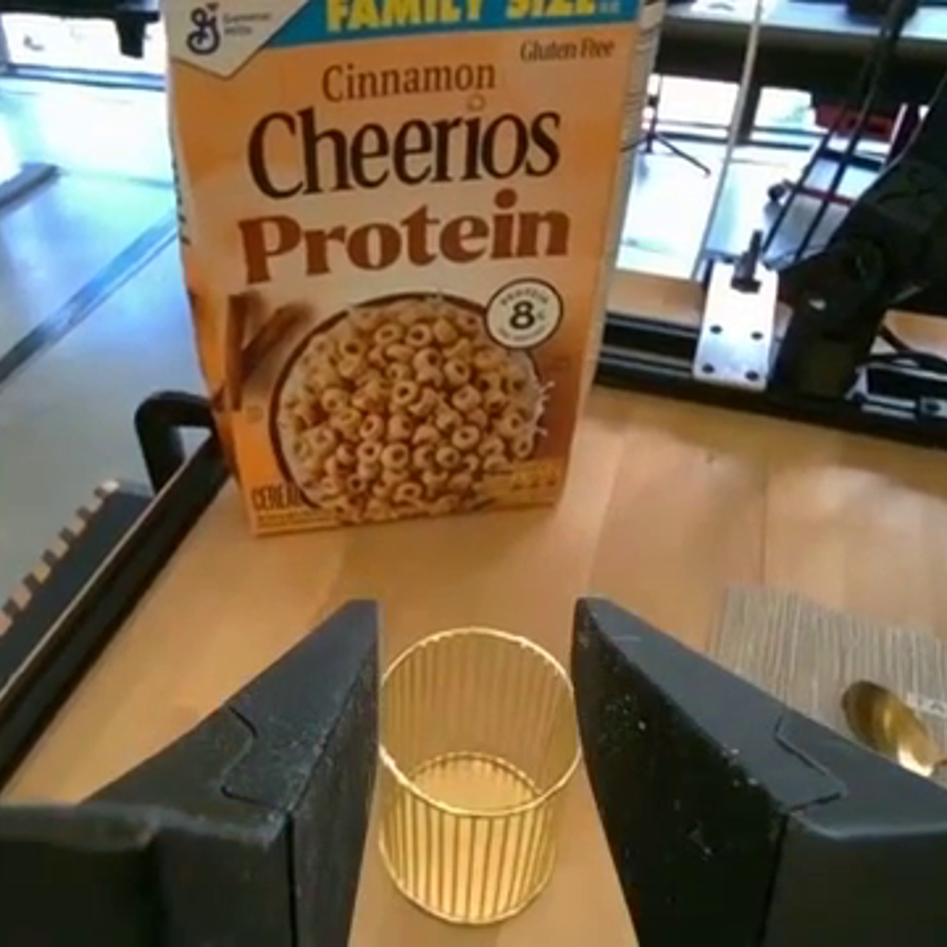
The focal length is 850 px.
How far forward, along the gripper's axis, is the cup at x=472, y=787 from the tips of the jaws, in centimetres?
It's 23.0 centimetres.
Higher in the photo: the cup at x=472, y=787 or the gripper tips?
In the photo, the gripper tips appear higher than the cup at x=472, y=787.
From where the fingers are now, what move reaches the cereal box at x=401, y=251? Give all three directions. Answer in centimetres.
0.8 centimetres to the left, 1.8 centimetres up and 34.9 centimetres forward from the fingertips.
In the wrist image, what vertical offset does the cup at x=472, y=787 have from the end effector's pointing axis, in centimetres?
It's 21.6 centimetres down.
